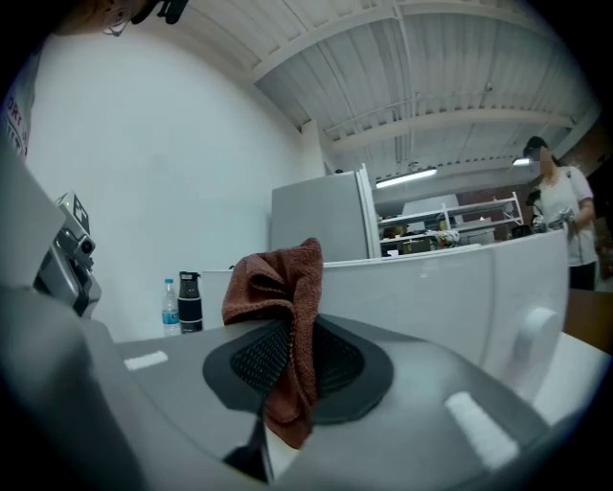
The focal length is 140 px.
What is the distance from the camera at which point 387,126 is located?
1.60 metres

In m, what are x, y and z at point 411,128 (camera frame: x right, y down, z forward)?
(1.519, -1.634, 1.477)

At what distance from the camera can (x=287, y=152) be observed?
4.335 feet

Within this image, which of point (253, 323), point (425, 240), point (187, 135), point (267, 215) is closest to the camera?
point (253, 323)

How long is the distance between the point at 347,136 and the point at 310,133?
0.71 metres

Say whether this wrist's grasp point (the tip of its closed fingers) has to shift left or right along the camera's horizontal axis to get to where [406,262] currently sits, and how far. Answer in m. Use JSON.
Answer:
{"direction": "right", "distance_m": 0.073}

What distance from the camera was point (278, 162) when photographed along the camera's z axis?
3.827 ft

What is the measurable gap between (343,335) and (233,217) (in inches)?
32.02

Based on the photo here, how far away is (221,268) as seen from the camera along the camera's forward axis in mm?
646

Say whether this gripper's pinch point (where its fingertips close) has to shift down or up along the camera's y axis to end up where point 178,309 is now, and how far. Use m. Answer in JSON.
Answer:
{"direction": "down", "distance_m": 0.190}

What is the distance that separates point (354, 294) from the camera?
0.10 meters

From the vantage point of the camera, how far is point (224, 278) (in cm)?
18.7

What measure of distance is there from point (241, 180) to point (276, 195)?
240 mm

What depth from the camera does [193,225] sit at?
0.55 meters

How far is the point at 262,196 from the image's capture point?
3.159ft

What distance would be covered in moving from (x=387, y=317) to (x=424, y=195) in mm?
4194

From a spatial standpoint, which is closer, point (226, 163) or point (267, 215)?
point (226, 163)

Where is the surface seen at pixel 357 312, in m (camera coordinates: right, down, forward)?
(0.038, 0.050, 0.096)

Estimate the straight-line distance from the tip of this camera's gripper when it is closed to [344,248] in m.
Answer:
0.59

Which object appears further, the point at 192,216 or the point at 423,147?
the point at 423,147

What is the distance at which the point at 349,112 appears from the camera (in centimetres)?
149.8

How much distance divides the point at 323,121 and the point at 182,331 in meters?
2.47

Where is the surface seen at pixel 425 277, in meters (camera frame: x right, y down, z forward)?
(0.077, 0.022, 0.076)

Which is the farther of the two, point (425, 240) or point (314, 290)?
point (425, 240)

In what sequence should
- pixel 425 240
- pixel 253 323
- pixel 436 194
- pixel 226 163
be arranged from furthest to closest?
1. pixel 436 194
2. pixel 425 240
3. pixel 226 163
4. pixel 253 323

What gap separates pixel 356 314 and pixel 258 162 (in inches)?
44.75

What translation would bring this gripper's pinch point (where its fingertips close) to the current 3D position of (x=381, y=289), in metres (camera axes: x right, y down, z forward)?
(0.059, -0.022, -0.017)
